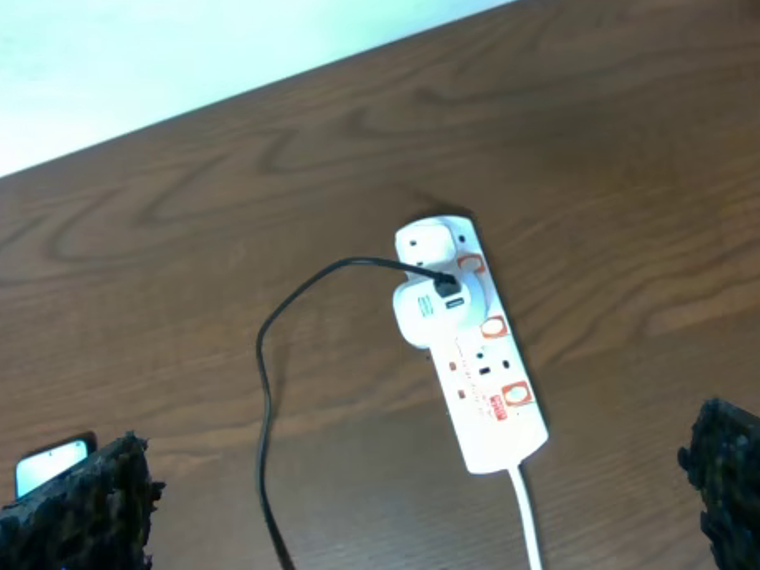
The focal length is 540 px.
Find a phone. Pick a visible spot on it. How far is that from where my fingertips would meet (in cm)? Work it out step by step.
Where the fingertips would meet: pixel (398, 467), depth ≈ 9.5 cm
Phone: pixel (43, 463), depth ≈ 47.1 cm
Ahead = object depth - fingertip depth = 47.1 - 9.5 = 37.6 cm
Right of the fingertips ≈ -31.6 cm
Down from the fingertips ≈ 13.7 cm
Total distance = √(ahead² + right² + down²) = √(37.6² + (-31.6)² + 13.7²) = 51.0 cm
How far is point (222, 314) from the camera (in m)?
0.494
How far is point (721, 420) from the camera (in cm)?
8.4
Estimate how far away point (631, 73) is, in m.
0.499
